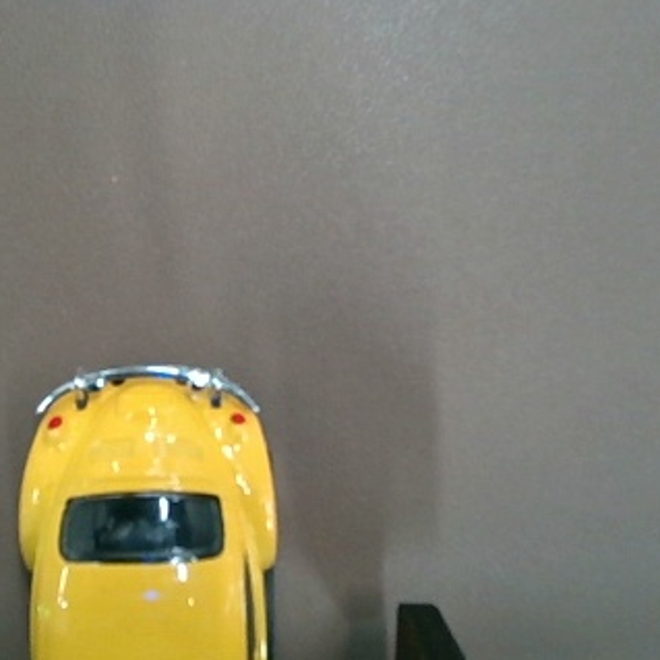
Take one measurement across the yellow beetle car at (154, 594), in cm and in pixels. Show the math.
Real size ≈ 3.8 cm
Endpoints: (32, 597), (270, 593)
Size in the image = √((270 - 32)² + (597 - 593)²) = 238 px
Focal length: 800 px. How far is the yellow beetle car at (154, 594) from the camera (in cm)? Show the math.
Distance from the camera = focal length × real size / size in the image = 800 × 3.8 / 238 = 12.8 cm
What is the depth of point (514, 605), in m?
0.166
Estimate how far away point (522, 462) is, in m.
0.164
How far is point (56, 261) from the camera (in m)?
0.157
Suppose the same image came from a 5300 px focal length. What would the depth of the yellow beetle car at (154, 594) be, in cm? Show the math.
Distance from the camera = focal length × real size / size in the image = 5300 × 3.8 / 238 = 84.6 cm
